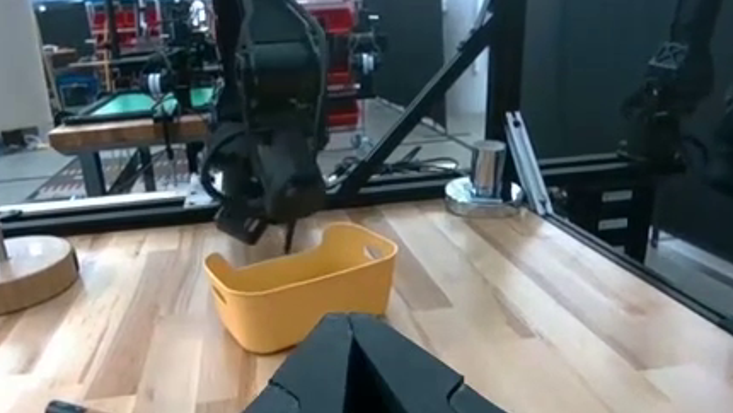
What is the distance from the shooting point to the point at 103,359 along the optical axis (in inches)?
16.53

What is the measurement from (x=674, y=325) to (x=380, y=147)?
16.30 inches

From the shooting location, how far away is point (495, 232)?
2.158 ft

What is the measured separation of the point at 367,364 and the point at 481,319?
40.6 cm

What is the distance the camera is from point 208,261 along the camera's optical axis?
44.6cm

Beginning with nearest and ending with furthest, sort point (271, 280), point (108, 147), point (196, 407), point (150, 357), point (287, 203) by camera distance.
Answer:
1. point (196, 407)
2. point (150, 357)
3. point (271, 280)
4. point (287, 203)
5. point (108, 147)

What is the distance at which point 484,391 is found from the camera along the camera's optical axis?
38.0 cm

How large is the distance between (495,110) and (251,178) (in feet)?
1.099

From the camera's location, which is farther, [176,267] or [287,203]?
[176,267]

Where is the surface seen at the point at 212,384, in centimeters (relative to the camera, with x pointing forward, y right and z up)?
(38.8, -11.4, -13.1)

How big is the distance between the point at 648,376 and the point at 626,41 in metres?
1.828

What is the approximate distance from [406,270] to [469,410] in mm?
502

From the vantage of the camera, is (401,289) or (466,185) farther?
(466,185)

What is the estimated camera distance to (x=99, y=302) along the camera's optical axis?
0.510m

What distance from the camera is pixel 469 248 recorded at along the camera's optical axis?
2.022 feet

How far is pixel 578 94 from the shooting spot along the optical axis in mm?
2181

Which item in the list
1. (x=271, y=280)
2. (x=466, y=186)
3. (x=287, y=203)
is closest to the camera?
(x=271, y=280)

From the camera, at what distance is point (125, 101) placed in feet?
6.256

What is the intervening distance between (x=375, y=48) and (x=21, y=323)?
1372 millimetres

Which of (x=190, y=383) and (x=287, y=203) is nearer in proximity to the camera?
(x=190, y=383)

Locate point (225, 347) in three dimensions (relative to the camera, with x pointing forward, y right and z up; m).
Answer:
(0.436, -0.115, -0.115)

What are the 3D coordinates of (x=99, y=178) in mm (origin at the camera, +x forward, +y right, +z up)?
(1654, -837, 90)

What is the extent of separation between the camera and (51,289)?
52.4cm
